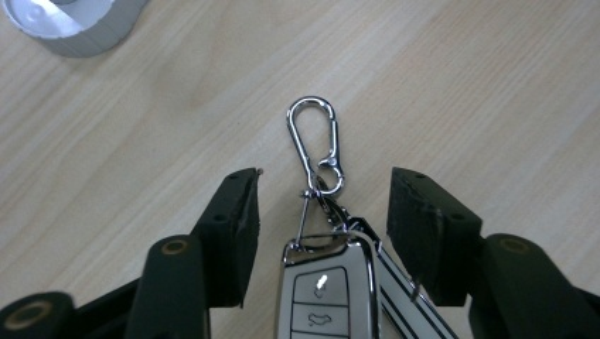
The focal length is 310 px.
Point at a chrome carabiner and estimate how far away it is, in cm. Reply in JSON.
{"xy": [317, 102], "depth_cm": 13.8}
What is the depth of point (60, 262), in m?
0.14
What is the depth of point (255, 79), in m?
0.14
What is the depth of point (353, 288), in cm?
10.7
